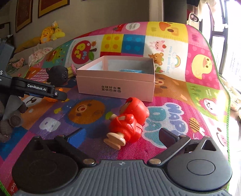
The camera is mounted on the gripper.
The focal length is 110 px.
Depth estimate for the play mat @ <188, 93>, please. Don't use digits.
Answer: thirty-six centimetres
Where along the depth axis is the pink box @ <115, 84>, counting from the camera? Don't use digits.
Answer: twenty-six centimetres
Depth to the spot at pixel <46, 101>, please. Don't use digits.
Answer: twenty-seven centimetres
